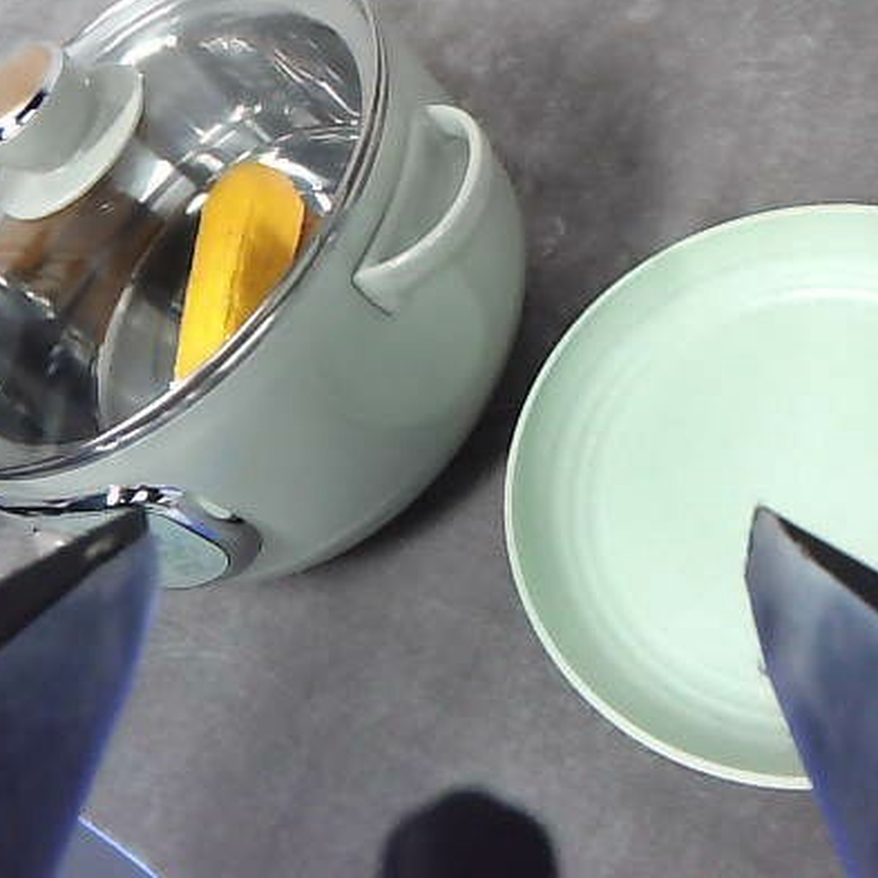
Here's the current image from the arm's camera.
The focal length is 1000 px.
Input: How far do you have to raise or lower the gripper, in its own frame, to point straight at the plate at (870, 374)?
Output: down by 67 mm
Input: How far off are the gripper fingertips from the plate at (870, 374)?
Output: approx. 264 mm
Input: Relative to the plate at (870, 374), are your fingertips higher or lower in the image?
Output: lower
